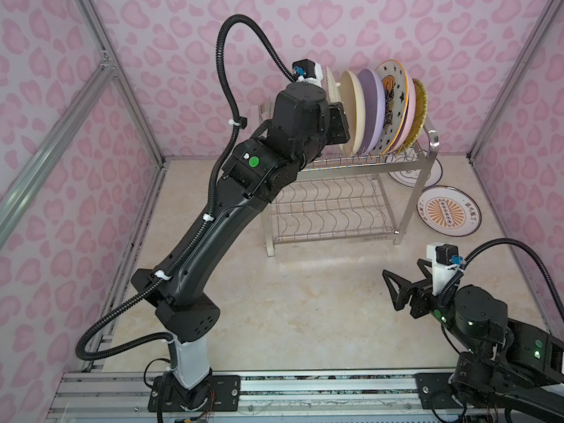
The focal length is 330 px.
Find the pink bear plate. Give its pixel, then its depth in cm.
(411, 115), 67.7 cm
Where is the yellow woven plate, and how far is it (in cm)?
(424, 97), 70.1 cm
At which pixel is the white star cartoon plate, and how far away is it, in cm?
(393, 71), 72.9 cm
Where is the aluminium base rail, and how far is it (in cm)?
(287, 400), 74.2 cm
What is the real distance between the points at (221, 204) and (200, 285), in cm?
12.1
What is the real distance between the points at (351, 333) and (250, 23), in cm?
73.7
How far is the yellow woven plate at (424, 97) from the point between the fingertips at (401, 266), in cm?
36.5
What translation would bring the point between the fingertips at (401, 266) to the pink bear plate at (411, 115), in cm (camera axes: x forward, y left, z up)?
-2.7, -1.3, 31.9
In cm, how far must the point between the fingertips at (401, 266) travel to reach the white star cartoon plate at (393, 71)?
42.6
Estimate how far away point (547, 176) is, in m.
0.921
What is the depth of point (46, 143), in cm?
71.3
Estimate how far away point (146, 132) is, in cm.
114.8
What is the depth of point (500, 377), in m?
0.630
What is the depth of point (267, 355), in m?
0.808
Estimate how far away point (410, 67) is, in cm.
100.2
